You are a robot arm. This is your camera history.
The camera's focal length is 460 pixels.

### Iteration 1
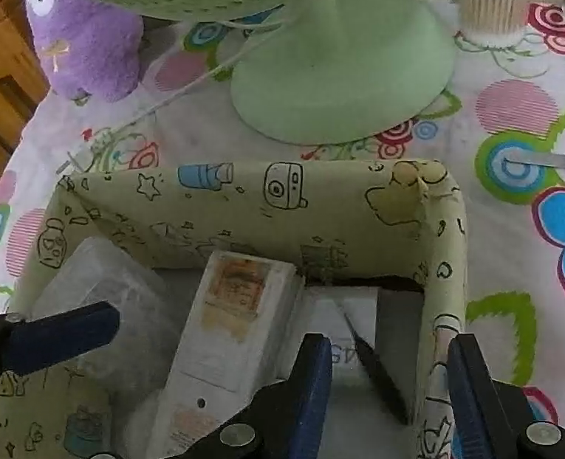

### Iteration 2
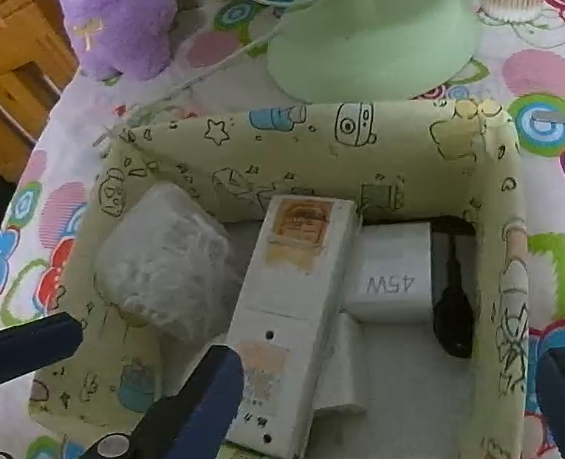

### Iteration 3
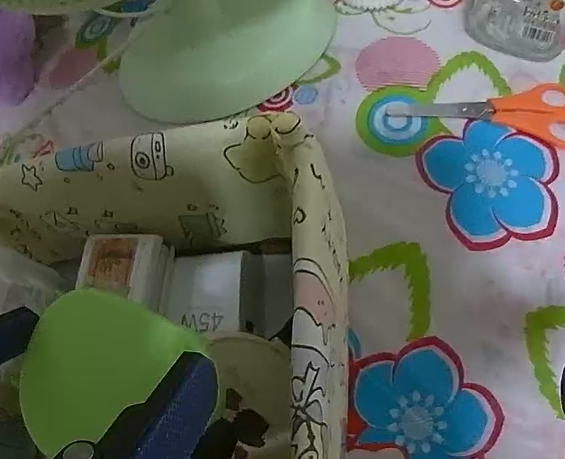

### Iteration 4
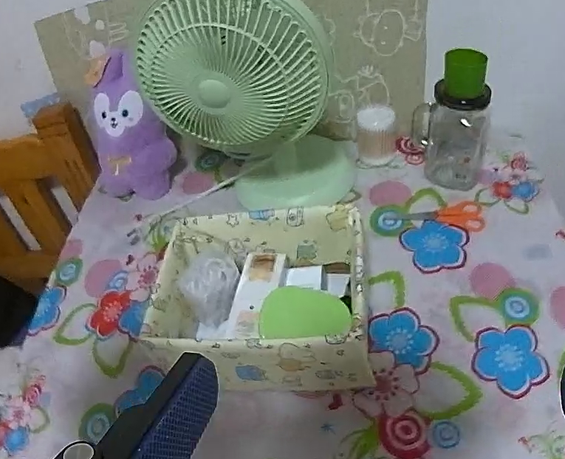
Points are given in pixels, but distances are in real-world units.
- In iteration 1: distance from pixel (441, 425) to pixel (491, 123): 221 mm
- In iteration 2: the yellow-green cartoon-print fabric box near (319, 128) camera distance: 192 mm
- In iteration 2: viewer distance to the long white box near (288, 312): 198 mm
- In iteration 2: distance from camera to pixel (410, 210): 226 mm
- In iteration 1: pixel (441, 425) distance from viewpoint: 111 mm
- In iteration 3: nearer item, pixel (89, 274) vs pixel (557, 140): Pixel (89, 274)
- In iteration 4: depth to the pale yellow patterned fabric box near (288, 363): 373 mm
